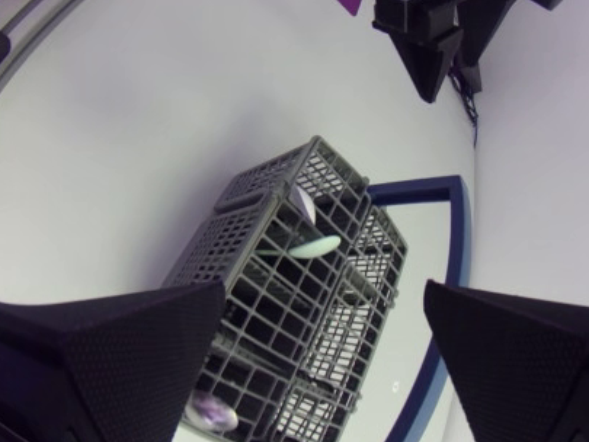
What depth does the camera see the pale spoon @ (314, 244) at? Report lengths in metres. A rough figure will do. It's 0.21 metres away.
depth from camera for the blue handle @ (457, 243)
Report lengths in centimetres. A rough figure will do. 17 centimetres or so.
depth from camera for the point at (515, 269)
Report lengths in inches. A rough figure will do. About 25 inches.
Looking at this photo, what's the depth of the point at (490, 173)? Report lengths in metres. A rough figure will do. Roughly 0.79 metres.
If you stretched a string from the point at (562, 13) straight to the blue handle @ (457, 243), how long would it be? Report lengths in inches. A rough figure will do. About 51 inches.
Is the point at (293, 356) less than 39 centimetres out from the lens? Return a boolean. true
